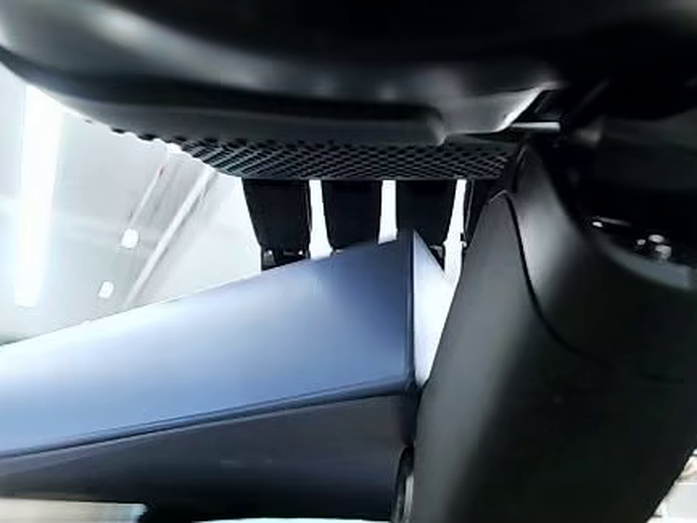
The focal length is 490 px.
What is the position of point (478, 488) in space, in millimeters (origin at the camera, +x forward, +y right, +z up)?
(67, 18, -32)

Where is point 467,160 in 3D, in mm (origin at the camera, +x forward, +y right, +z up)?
(88, 22, 19)

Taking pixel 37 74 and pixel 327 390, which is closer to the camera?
pixel 37 74

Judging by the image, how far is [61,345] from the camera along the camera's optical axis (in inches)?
5.66

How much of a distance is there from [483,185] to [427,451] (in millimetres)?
59

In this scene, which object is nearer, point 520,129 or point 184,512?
point 520,129

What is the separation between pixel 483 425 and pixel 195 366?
0.235 ft

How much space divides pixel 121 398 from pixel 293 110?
87 mm

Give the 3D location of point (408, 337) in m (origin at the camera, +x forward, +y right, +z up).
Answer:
(0.092, 0.011, -0.014)

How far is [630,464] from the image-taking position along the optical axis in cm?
5.8

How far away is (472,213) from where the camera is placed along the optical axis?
120mm

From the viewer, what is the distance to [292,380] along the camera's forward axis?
97 millimetres

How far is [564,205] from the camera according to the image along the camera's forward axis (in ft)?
0.168

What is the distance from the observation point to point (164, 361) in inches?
4.68

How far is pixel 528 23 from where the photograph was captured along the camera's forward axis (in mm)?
48

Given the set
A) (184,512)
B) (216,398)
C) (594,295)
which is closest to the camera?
(594,295)

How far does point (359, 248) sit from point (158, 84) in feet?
0.225

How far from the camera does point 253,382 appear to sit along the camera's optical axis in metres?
0.102

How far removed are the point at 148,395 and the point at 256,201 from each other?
5.5cm

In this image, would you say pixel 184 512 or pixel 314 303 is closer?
pixel 314 303

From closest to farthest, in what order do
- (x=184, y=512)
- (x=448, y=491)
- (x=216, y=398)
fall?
(x=448, y=491) < (x=216, y=398) < (x=184, y=512)

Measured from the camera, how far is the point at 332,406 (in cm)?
9.0
